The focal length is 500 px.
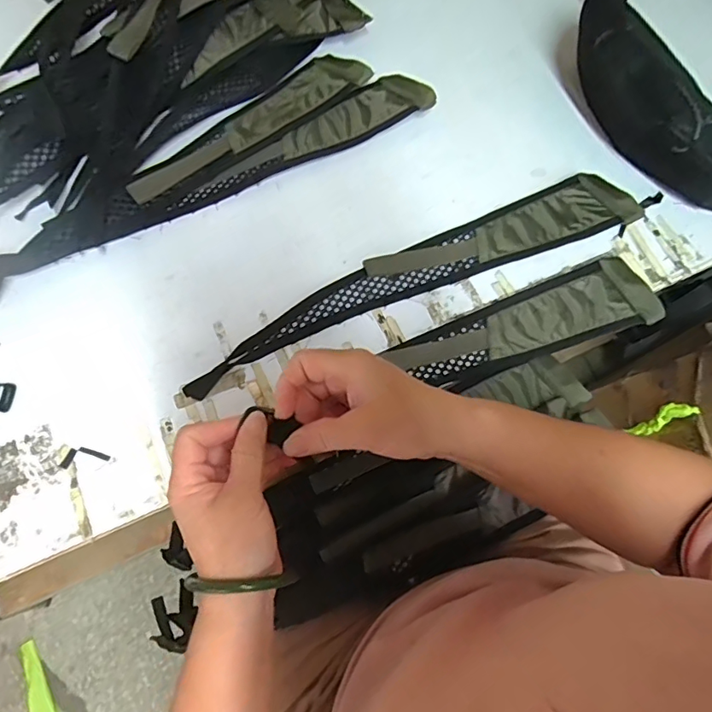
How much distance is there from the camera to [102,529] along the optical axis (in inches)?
16.87

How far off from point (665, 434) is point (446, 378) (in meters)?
0.546

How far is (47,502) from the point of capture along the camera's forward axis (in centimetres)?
43.0

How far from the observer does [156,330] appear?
48.2cm

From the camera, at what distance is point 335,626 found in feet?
1.534

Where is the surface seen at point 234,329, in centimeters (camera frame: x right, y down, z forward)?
(-12.0, -2.6, 49.2)

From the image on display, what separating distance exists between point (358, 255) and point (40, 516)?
1.243 feet

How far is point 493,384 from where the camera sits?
21.26 inches

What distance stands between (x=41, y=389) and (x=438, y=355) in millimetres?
375

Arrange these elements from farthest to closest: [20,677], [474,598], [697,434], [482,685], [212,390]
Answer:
[20,677]
[697,434]
[212,390]
[474,598]
[482,685]

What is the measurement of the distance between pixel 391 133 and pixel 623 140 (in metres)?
0.258

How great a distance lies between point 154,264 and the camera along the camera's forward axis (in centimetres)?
50.0

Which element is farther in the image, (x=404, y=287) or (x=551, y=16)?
(x=551, y=16)

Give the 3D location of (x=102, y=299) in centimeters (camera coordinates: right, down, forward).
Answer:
(-24.9, -5.6, 48.7)

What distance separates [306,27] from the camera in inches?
22.79

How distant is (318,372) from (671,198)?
0.476m

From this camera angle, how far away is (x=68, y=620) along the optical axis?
1.030 metres

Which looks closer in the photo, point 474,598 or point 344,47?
point 474,598

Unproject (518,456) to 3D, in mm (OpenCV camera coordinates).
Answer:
(106, 66, 332)

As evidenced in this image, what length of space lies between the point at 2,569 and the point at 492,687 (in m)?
0.392

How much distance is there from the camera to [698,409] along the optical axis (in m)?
0.759

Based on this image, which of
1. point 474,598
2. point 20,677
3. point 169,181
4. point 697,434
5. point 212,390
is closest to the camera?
point 474,598

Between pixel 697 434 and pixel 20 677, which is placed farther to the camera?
pixel 20 677
